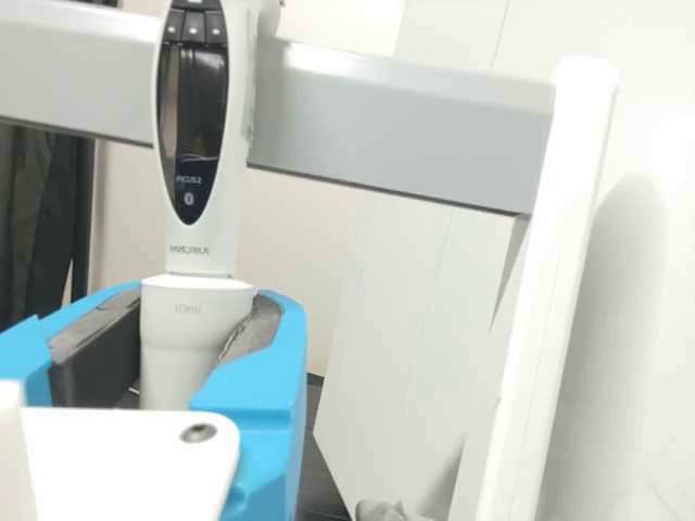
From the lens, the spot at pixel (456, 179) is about 17.8 cm away.
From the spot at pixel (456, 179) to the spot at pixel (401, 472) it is 23.8 cm.
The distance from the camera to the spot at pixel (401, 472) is 33.4 cm.
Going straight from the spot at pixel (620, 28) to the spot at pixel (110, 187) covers 101.7 cm.
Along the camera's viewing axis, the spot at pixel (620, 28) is 21.5 cm out.
